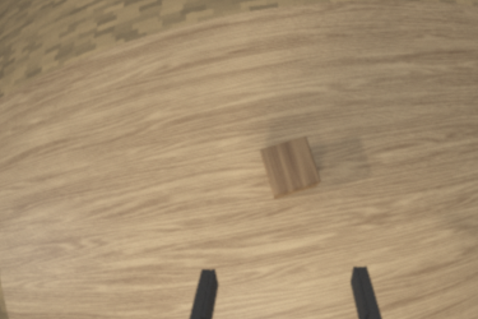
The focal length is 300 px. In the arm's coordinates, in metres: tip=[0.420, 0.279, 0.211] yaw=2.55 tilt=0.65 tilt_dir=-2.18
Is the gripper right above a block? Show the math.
Block: at (289, 167)
Where the gripper would land, going straight down: (281, 250)
Offset right in the image ≈ 0.007 m
Offset up in the image ≈ 0.071 m
Image right, in the arm's axes = (cos(yaw), sin(yaw)) = (cos(2.55), sin(2.55)) = (-0.830, 0.558)
Image up, in the arm's axes = (-sin(yaw), cos(yaw)) = (-0.558, -0.830)
Move = offset right * image right + offset up * image up = 0.007 * (-0.830, 0.558) + 0.071 * (-0.558, -0.830) = (-0.045, -0.055) m
Target = tip + move = (0.420, 0.279) + (-0.045, -0.055) = (0.375, 0.224) m
Distance to move = sqrt((-0.045)^2 + (-0.055)^2) = 0.071 m
Lined up (within 0.02 m)? 0.071 >= 0.02, so no
